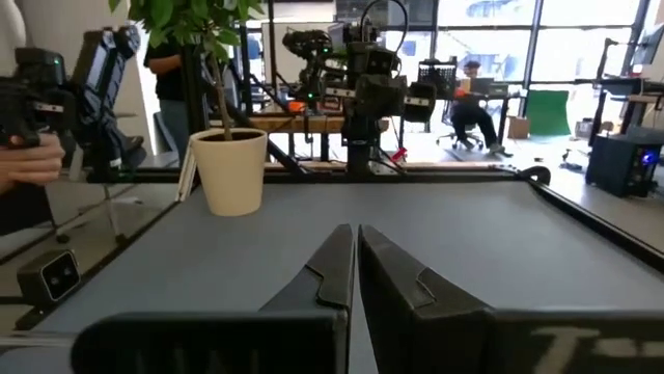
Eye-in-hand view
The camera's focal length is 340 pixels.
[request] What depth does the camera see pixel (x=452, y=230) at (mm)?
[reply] About 547 mm
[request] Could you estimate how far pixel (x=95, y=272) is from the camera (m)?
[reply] About 0.441 m
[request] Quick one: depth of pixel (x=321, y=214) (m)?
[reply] About 0.617 m
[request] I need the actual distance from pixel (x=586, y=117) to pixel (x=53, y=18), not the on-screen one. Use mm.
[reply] About 5789 mm
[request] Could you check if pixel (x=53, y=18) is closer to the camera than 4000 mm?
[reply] Yes
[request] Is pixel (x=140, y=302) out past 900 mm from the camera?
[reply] No
